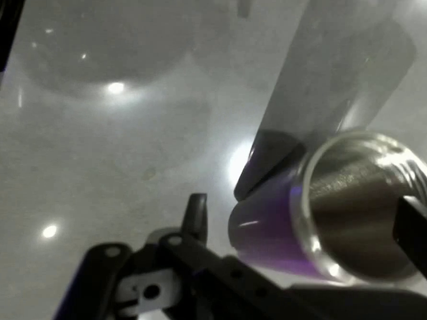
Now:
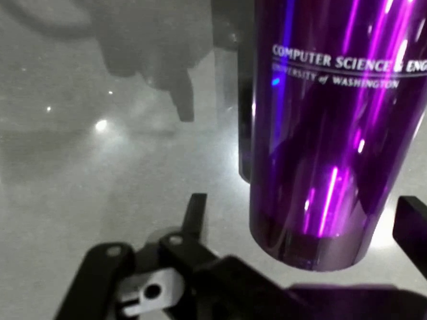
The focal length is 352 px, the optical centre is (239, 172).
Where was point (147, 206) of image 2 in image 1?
[131, 140]
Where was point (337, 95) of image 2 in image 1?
moved
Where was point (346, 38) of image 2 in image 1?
moved
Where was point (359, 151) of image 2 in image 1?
moved
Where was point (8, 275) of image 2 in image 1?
[16, 156]
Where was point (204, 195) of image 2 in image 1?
on the gripper
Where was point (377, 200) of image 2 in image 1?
moved
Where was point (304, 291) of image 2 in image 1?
on the gripper
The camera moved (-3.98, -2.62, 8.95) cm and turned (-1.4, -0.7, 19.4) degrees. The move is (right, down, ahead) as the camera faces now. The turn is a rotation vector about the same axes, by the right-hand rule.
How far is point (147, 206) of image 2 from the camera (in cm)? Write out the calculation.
Same point in image 1: (131, 140)
Lens distortion: small
With the camera's turn undone = (131, 140) rotated by (1.4, 0.7, -19.4) degrees = (130, 169)
Disparity in y = 169 - 206 = -37 px
Pixels from centre = 169 - 172 = -3 px
Depth = (focal length * move down - pixels from centre * move ahead) / disparity = (352 * (-2.62) - (-3) * 8.95) / (-37) = (-922.24 - (-26.85)) / (-37) = -895.39 / (-37) = 24.2 cm
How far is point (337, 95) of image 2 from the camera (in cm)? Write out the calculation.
Same point in image 1: it moved, so can't triangulate
Depth: about 10.6 cm
